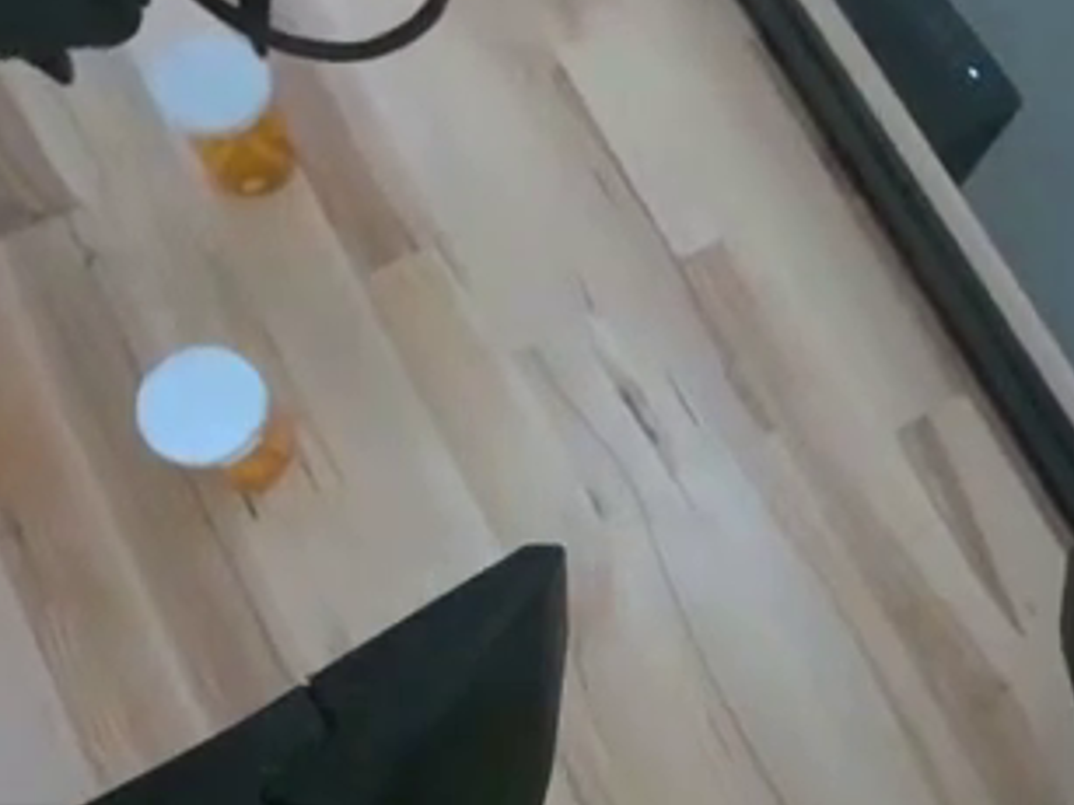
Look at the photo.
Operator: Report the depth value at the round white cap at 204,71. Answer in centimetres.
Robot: 44.8 cm
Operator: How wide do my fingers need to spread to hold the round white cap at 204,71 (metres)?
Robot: 0.047 m
